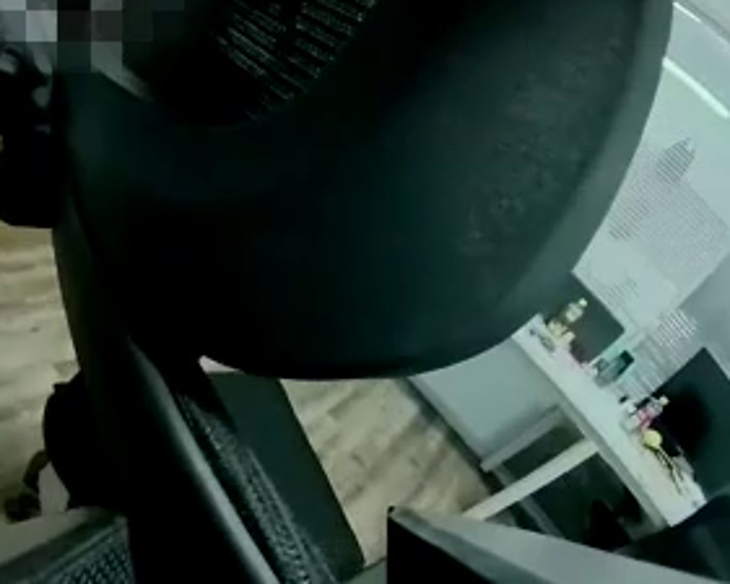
**Compute the depth of the surface at 609,403 in camera coordinates. In centimetres, please. Return JSON.**
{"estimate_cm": 174}

**Is the surface at 591,447 or is the surface at 471,429 the farther one from the camera? Return JSON.**
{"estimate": "surface at 471,429"}

**How far into the scene is the surface at 505,411, counting from the camera, in centimetres? Return JSON.**
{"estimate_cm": 215}

**Between the surface at 591,447 and the surface at 326,445, how far is it, in centimetres? Return JSON.**
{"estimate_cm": 102}

**Quick check: how far is the surface at 614,310 from the surface at 609,403, in centimetres? Return JSON.**
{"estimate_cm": 43}

**Depth reading at the surface at 614,310, in centimetres? Return JSON.**
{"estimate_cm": 184}

**Less than 200 cm from the camera: is that where the surface at 326,445 is? Return JSON.**
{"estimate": true}

**depth from camera for the surface at 622,375
In centimetres, please. Return JSON.**
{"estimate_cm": 178}

